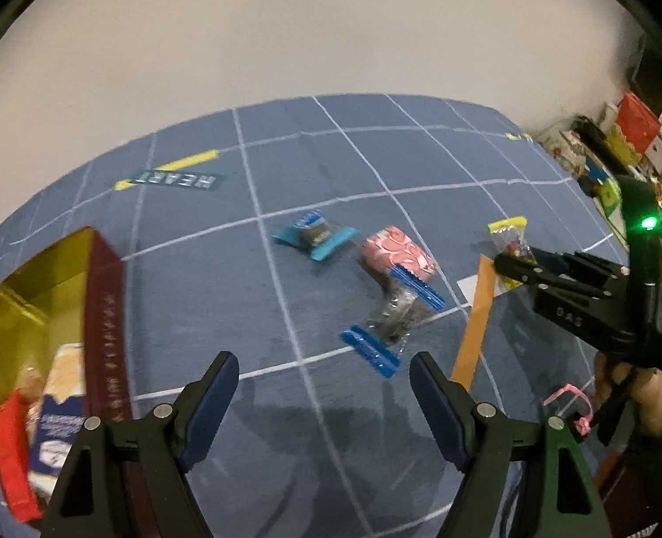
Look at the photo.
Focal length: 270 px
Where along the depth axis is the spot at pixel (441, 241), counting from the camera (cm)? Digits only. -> 22.6
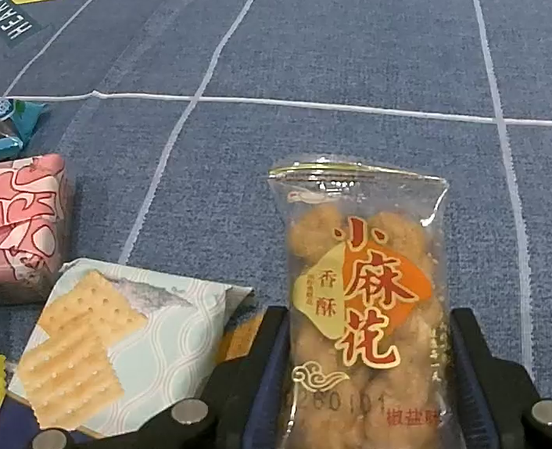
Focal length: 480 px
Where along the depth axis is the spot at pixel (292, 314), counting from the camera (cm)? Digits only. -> 11.4
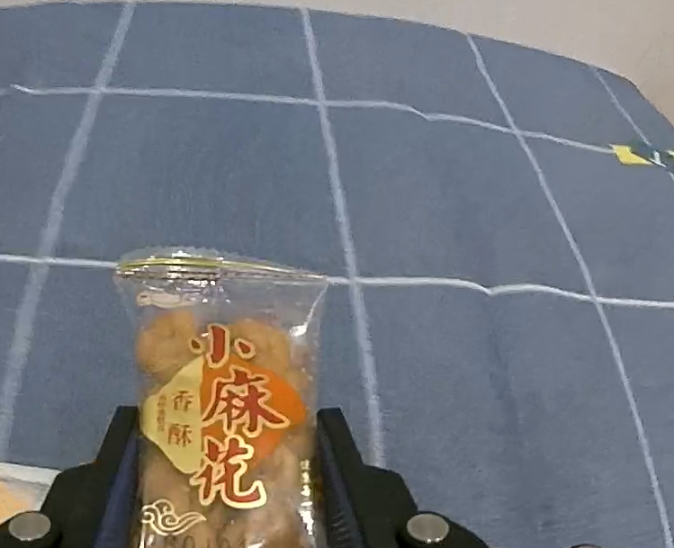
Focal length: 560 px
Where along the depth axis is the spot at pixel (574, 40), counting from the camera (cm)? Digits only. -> 41.3
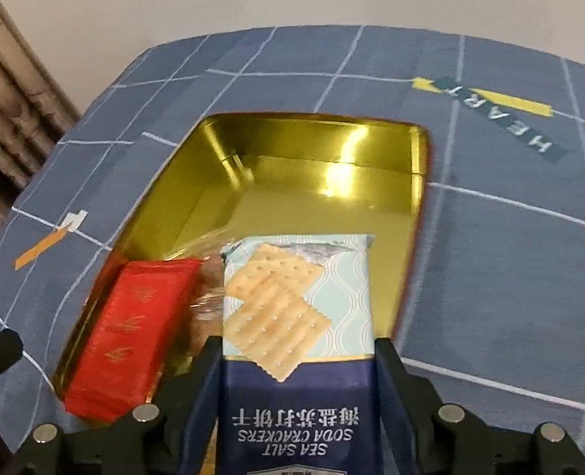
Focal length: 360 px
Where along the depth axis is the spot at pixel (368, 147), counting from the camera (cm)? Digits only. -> 23.9
